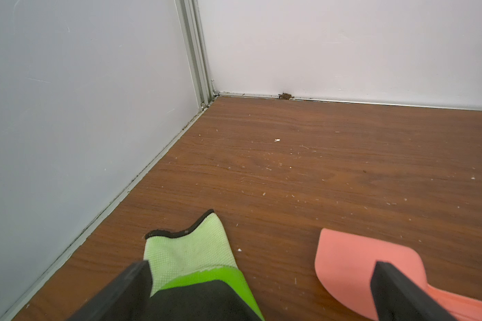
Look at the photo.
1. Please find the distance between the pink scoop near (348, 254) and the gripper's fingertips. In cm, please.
11.5 centimeters
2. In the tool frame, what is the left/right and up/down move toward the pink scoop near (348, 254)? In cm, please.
7.1 centimeters right, 6.9 centimeters down
